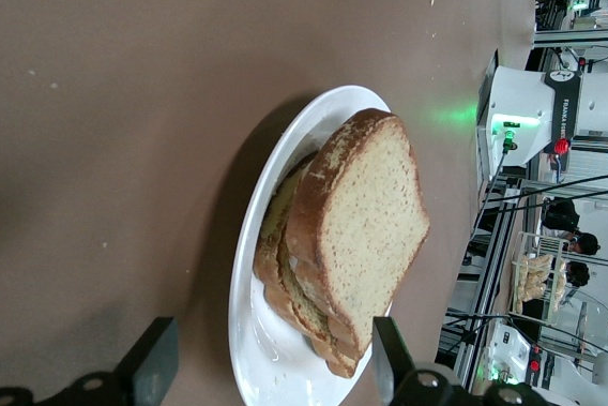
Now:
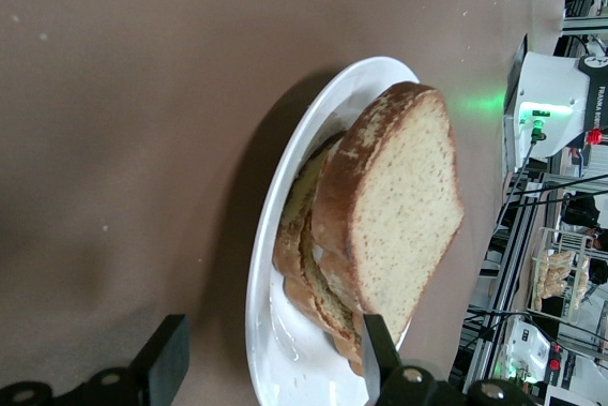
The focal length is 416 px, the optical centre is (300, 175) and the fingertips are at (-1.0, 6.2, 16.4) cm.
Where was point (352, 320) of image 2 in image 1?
[328, 323]
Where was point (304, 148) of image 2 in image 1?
[280, 168]
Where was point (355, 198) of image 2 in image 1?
[323, 214]
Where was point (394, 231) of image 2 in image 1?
[361, 242]
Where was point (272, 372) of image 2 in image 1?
[254, 371]
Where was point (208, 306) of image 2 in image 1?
[195, 310]
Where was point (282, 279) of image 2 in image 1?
[263, 287]
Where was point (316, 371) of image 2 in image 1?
[295, 370]
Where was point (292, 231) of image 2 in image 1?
[270, 243]
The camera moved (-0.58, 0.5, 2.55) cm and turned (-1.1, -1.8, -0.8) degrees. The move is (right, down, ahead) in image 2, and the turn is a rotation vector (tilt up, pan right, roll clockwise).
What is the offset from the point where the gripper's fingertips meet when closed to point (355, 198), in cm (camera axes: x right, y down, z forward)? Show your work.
Same point in image 1: (323, 214)
Lens distortion: small
Corrected for the turn = (323, 214) rotated by (1.1, 1.8, 0.8) degrees = (336, 206)
Disparity in x = 336 - 355 = -19 px
Pixels from centre = 336 - 300 = 36 px
Depth = (focal length * move right - pixels from centre * move ahead) / disparity = (416 * (-0.58) - 36 * 2.55) / (-19) = (-241.28 - 91.8) / (-19) = -333.08 / (-19) = 17.5 cm
Right of the camera = (x - centre x) * depth / focal length = (355 - 300) * 17.5 / 416 = 2.3 cm
Down from the camera = (y - centre y) * depth / focal length = (198 - 175) * 17.5 / 416 = 1.0 cm
From the fingertips = (right, down, depth) - fingertips = (2.3, 1.0, 17.5) - (-1.0, 6.2, 16.4) = (3.3, -5.2, 1.1) cm
Would closing now pinch that exact spot? no
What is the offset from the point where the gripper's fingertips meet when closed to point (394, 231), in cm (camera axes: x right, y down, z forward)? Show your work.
Same point in image 1: (361, 242)
Lens distortion: small
Corrected for the turn = (361, 242) rotated by (1.1, 1.8, 0.8) degrees = (373, 235)
Disparity in x = 373 - 394 = -21 px
Pixels from centre = 373 - 300 = 73 px
Depth = (focal length * move right - pixels from centre * move ahead) / disparity = (416 * (-0.58) - 73 * 2.55) / (-21) = (-241.28 - 186.15) / (-21) = -427.43 / (-21) = 20.4 cm
Right of the camera = (x - centre x) * depth / focal length = (394 - 300) * 20.4 / 416 = 4.6 cm
Down from the camera = (y - centre y) * depth / focal length = (231 - 175) * 20.4 / 416 = 2.7 cm
From the fingertips = (right, down, depth) - fingertips = (4.6, 2.7, 20.4) - (-1.0, 6.2, 16.4) = (5.6, -3.5, 4.0) cm
Would closing now pinch that exact spot? no
